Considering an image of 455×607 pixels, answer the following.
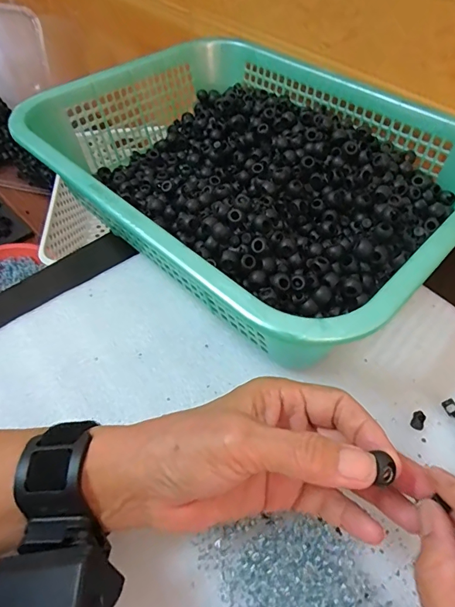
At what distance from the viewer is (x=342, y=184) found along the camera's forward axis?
38.8cm

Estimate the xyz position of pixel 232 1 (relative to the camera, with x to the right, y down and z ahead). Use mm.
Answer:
(7, -384, 503)

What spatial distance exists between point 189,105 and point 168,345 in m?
0.329

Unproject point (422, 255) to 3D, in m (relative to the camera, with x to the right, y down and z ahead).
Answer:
(0.127, -0.031, 0.264)

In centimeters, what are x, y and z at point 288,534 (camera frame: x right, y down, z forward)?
(3.7, 13.9, 26.2)

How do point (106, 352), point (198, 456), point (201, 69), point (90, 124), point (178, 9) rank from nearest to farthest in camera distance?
point (198, 456), point (106, 352), point (90, 124), point (201, 69), point (178, 9)

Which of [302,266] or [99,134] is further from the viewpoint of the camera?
[99,134]

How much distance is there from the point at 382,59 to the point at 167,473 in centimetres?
42.5

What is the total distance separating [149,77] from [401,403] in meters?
0.435

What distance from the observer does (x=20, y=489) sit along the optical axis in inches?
9.00

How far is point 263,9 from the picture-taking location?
487 millimetres

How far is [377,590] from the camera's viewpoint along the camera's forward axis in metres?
0.247

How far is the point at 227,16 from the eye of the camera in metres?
0.521

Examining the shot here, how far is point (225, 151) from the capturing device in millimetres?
457

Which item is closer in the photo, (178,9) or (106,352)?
(106,352)

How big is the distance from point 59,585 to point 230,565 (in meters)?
0.098

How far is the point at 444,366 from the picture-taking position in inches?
12.96

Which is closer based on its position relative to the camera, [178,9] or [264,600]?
[264,600]

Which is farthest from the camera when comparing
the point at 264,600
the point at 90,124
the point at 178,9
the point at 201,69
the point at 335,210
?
the point at 178,9

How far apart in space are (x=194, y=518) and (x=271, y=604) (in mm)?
69

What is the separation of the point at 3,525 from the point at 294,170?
1.137 ft

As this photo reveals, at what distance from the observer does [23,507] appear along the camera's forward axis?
0.748 ft

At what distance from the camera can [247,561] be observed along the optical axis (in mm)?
255
